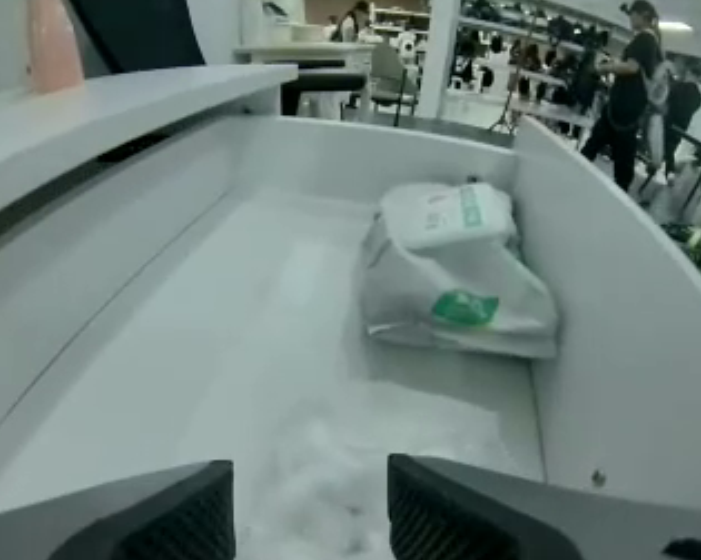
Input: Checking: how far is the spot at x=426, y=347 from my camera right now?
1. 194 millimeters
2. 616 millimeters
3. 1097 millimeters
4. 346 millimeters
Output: 1. 194 millimeters
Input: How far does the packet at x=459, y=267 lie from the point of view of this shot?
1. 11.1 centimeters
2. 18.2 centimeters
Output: 2. 18.2 centimeters
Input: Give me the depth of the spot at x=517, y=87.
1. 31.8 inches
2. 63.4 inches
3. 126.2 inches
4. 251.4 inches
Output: 3. 126.2 inches
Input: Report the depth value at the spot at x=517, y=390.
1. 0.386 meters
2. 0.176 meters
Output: 2. 0.176 meters
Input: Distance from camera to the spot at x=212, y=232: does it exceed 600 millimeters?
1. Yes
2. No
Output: 2. No
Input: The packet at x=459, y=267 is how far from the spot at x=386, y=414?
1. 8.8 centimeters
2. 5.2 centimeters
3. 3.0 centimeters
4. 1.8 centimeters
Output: 1. 8.8 centimeters
